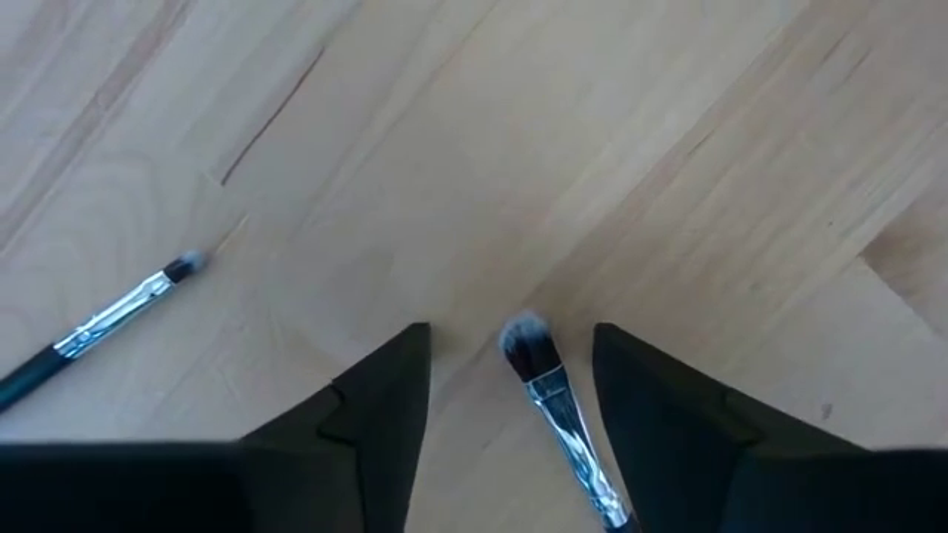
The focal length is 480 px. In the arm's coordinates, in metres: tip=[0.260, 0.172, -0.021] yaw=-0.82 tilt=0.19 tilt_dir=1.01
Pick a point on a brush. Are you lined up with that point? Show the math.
Brush: pixel (528, 347)
Spot straight below the gripper: (518, 344)
Gap right in the picture ~ 0.002 m
Gap up in the picture ~ 0.002 m
Picture right, in the arm's axes = (cos(yaw), sin(yaw)) = (cos(-0.82), sin(-0.82)) = (0.682, -0.731)
Picture up, in the arm's axes = (-sin(yaw), cos(yaw)) = (0.731, 0.682)
Move = gap right * picture right + gap up * picture up = 0.002 * (0.682, -0.731) + 0.002 * (0.731, 0.682) = (0.003, 0.000) m
Target = tip + move = (0.260, 0.172) + (0.003, 0.000) = (0.263, 0.172) m
Length of the move = sqrt(0.003**2 + 0.000**2) = 0.003 m
Lined up (within 0.02 m)? 0.003 < 0.02, so yes
